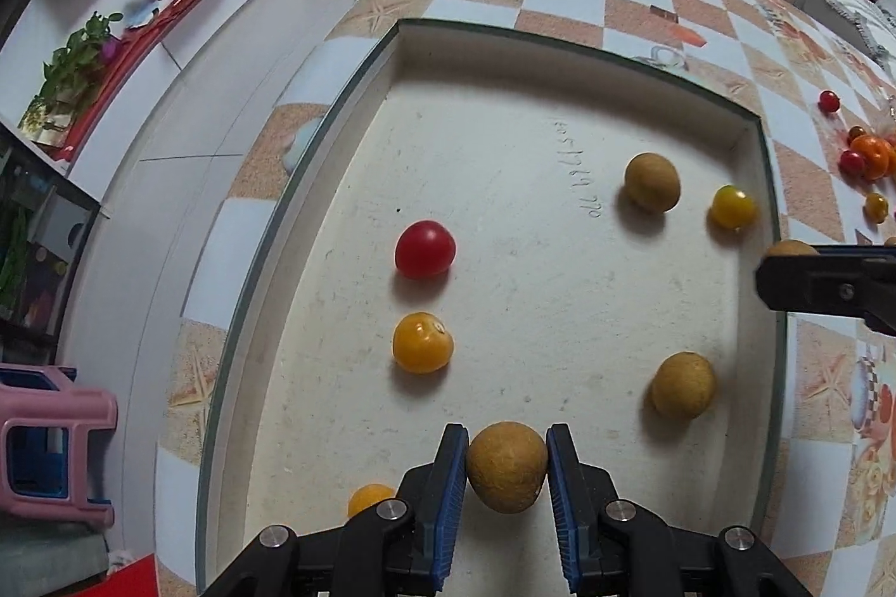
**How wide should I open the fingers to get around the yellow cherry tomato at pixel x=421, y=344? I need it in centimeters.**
2.1cm

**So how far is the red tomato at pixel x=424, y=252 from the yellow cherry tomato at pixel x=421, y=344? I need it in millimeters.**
35mm

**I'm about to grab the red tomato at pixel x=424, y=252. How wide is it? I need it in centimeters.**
2.3cm

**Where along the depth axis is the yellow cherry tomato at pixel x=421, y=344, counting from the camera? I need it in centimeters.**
13.4cm

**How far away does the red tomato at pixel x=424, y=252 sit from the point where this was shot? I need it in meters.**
0.142m

